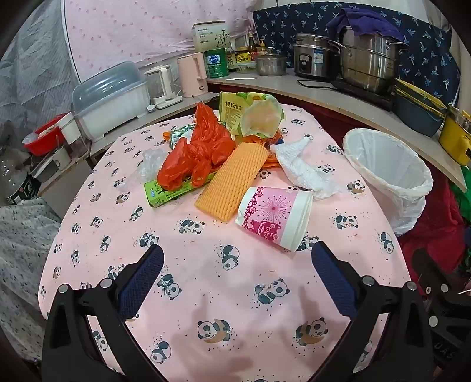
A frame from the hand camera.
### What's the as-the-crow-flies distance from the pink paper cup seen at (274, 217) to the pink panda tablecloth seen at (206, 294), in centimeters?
11.7 centimeters

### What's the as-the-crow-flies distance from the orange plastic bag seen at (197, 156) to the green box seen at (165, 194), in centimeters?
8.0 centimeters

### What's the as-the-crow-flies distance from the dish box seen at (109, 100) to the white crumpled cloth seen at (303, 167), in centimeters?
83.1 centimeters

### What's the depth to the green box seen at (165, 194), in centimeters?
27.5 centimeters

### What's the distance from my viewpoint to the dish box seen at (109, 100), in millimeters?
587 millimeters

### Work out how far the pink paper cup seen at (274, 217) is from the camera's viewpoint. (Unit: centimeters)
20.1 centimeters

